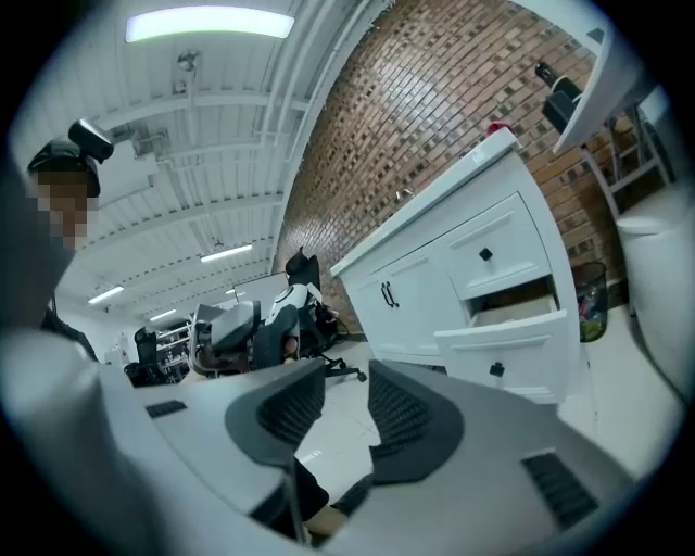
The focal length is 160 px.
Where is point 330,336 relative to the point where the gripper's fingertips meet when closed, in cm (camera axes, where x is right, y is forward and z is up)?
(-11.9, 107.1, -40.7)

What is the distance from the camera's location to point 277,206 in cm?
324.4

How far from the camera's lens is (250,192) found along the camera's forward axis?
2.581 m

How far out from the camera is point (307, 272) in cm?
140.5

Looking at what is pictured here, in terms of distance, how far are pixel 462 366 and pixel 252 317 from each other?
0.461 metres

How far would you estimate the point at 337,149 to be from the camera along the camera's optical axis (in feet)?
4.481

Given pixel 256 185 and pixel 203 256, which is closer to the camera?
pixel 256 185

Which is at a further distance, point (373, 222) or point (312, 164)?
point (312, 164)

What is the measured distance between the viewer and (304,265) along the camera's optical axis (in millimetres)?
1449

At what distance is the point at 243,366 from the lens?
0.170 metres

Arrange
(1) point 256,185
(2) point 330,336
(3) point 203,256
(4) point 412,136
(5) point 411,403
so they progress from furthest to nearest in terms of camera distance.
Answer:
1. (3) point 203,256
2. (1) point 256,185
3. (2) point 330,336
4. (4) point 412,136
5. (5) point 411,403

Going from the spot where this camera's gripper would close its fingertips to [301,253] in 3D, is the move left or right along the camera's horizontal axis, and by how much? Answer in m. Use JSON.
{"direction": "left", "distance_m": 0.421}

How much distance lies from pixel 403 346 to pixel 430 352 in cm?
16.0

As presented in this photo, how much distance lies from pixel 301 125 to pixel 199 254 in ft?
12.674

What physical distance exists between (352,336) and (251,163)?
3.004 m

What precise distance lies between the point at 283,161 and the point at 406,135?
2.000 metres

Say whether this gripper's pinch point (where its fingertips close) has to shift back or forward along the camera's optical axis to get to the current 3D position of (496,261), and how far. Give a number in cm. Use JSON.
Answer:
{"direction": "forward", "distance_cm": 25.4}

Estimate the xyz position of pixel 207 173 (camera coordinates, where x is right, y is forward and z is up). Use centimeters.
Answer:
(-211.6, 179.5, 154.1)

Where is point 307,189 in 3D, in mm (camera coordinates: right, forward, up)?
(-534, 2032, 1149)

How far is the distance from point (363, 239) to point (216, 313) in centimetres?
138.2

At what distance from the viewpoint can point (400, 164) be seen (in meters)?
0.953

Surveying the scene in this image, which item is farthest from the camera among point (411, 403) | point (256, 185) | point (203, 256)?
point (203, 256)

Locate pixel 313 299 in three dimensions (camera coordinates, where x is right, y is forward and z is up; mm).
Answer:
(-256, 1201, -184)

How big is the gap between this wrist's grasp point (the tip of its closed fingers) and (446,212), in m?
0.511

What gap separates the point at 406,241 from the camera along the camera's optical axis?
59.2 cm

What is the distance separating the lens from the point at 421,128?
74.6 cm
